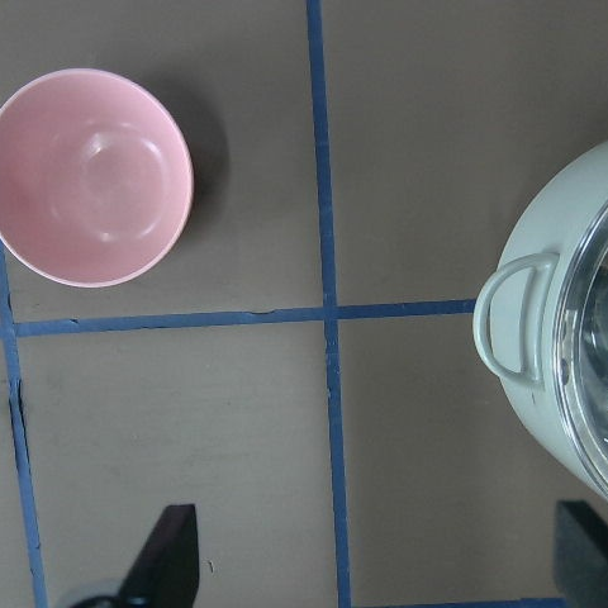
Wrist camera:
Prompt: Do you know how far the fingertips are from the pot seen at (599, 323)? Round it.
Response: 0.29 meters

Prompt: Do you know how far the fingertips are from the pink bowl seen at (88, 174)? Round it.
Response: 0.35 meters

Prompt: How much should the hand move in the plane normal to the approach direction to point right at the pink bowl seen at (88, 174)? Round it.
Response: 0.18 meters to the left, then 0.12 meters up

